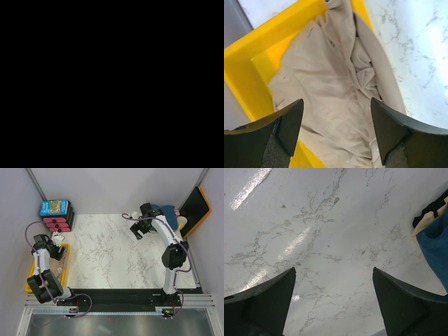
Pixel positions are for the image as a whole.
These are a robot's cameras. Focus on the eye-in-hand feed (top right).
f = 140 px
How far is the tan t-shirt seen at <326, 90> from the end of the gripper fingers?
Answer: 0.103 meters
